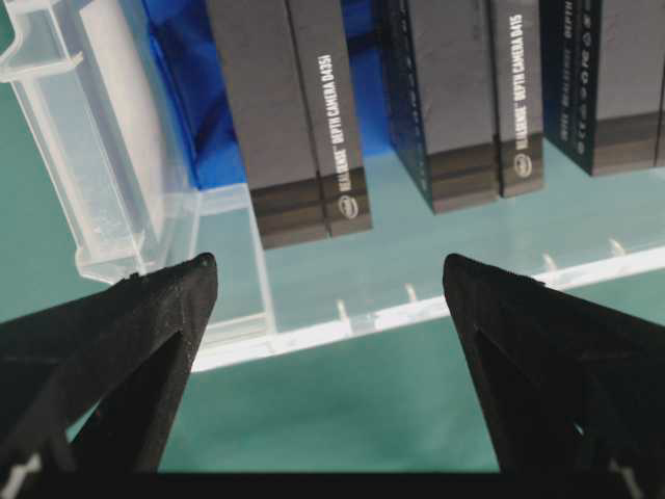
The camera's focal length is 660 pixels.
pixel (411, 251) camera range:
30.6 centimetres
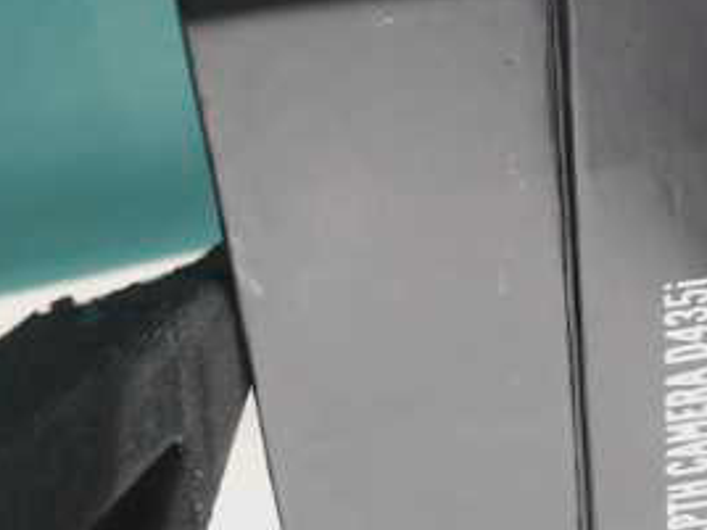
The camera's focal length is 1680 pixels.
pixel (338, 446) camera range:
16.3 centimetres
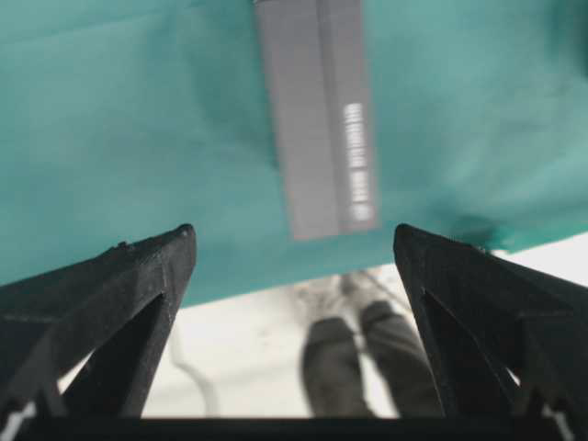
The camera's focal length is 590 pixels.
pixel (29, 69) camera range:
35.9 centimetres
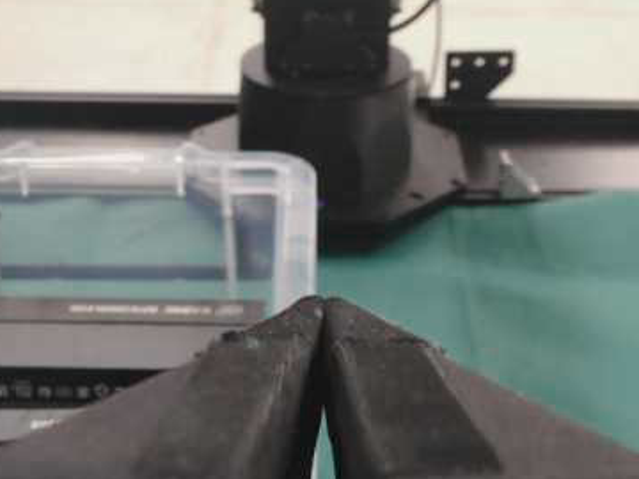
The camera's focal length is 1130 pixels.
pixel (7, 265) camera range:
52.7 centimetres
